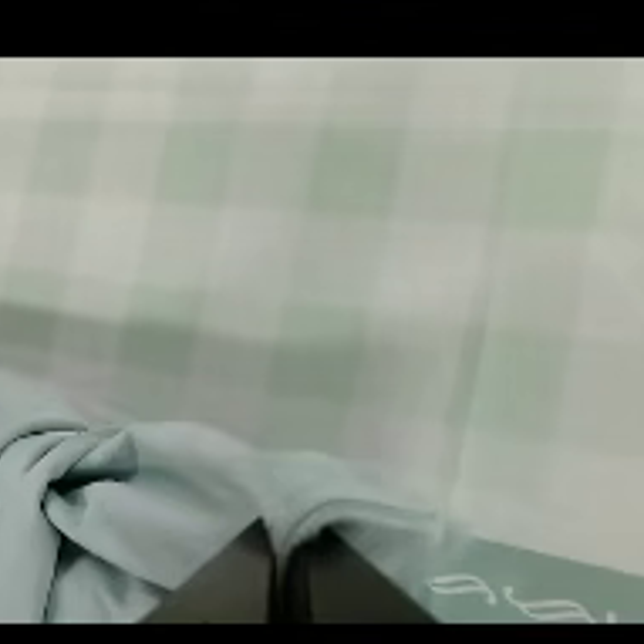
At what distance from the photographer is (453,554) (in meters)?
0.291

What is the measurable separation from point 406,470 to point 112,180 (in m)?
0.209

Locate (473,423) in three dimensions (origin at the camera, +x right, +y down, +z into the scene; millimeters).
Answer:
(59, 39, 302)

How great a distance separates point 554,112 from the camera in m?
0.319

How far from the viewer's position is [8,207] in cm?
41.2

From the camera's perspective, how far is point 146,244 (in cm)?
37.6

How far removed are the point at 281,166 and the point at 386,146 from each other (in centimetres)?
4.9

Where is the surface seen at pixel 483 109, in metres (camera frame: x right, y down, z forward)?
(0.066, -0.087, 0.330)

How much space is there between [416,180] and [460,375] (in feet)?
0.283

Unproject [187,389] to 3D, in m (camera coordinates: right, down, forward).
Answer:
(-0.061, 0.031, 0.348)

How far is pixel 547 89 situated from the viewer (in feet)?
1.056

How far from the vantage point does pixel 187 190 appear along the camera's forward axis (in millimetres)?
374

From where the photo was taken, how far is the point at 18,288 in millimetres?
395

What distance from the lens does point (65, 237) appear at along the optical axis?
0.394 m

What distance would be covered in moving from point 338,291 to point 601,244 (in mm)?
105

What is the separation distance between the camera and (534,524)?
0.285m

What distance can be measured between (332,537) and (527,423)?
144 millimetres

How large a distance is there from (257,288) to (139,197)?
8.4 centimetres
